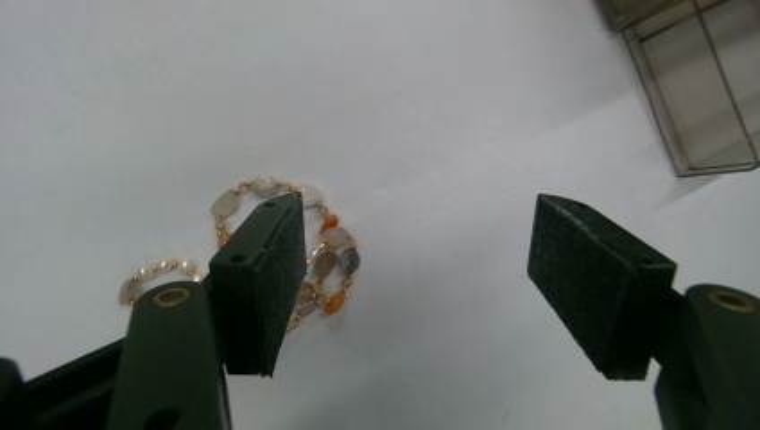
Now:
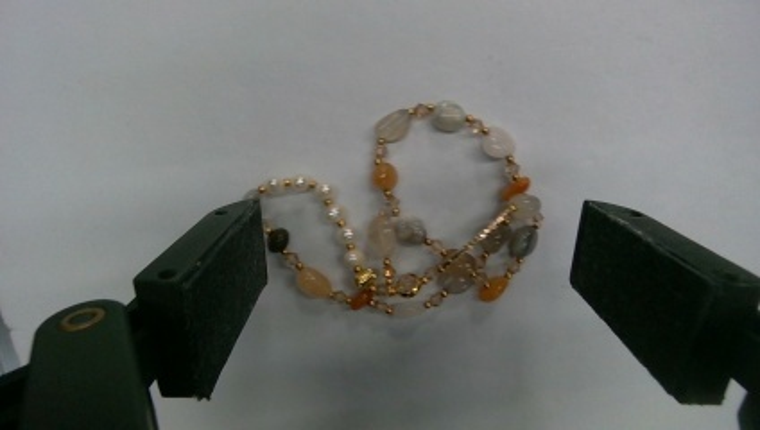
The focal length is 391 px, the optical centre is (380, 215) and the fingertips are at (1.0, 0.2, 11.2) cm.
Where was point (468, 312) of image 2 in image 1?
[324, 325]
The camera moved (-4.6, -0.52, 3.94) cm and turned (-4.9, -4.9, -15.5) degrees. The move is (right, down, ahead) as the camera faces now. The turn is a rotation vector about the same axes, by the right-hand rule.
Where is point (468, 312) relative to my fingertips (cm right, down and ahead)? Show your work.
In image 1: (324, 325)
Lens distortion: small
Corrected for the turn = (324, 325) rotated by (4.9, 4.9, 15.5) degrees = (336, 275)
Parallax in x = 336 - 468 = -132 px
Pixels from centre = 336 - 380 = -44 px
Depth = (focal length * move right - pixels from centre * move ahead) / parallax = (391 * (-4.6) - (-44) * 3.94) / (-132) = (-1798.6 - (-173.36)) / (-132) = -1625.24 / (-132) = 12.3 cm
Right of the camera = (x - centre x) * depth / focal length = (468 - 380) * 12.3 / 391 = 2.8 cm
Down from the camera = (y - centre y) * depth / focal length = (312 - 215) * 12.3 / 391 = 3.1 cm
Offset = (right, down, depth) - fingertips = (2.8, 3.1, 12.3) - (1.0, 0.2, 11.2) = (1.8, 2.9, 1.1) cm
Would closing now pinch that exact spot? no
